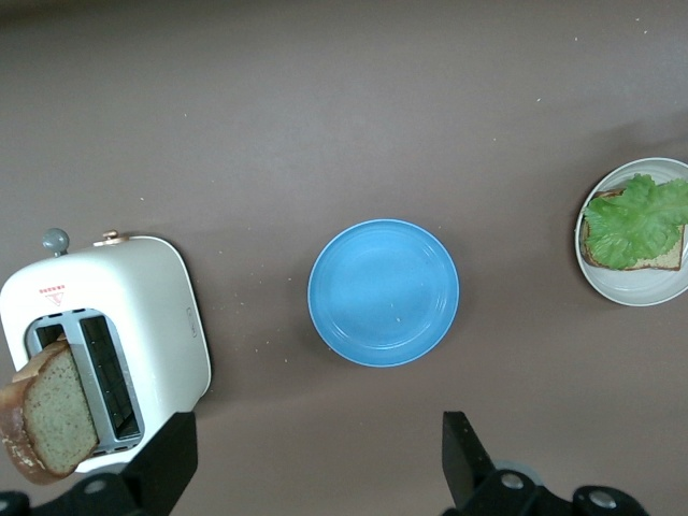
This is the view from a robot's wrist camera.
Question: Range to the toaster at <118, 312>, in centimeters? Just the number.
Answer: 39.3

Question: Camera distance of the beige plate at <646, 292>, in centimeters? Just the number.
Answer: 56.9

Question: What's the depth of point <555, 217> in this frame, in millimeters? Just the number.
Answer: 562

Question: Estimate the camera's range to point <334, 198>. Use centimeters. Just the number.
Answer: 54.4

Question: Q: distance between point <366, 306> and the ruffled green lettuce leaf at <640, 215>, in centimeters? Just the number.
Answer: 37.3

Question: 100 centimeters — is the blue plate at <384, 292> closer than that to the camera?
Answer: Yes.

